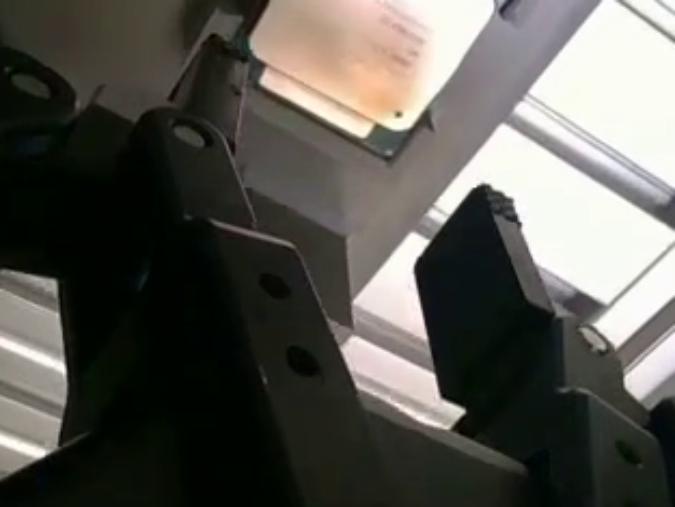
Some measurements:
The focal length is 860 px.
**Question:** What's the range from the camera to the point at (14, 292)?
**Answer:** 24.1 centimetres.

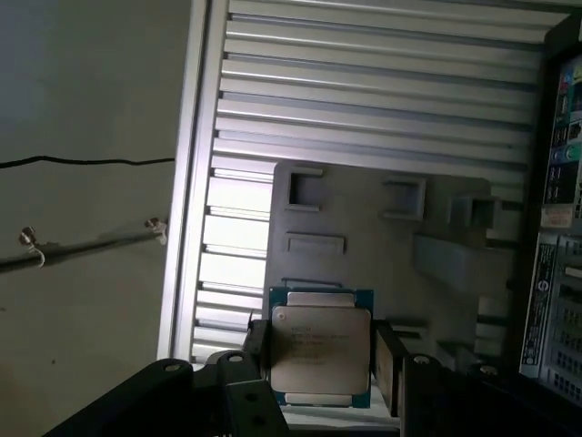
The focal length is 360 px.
**Question:** What's the range from the camera to the point at (78, 86)?
**Answer:** 122.9 centimetres.

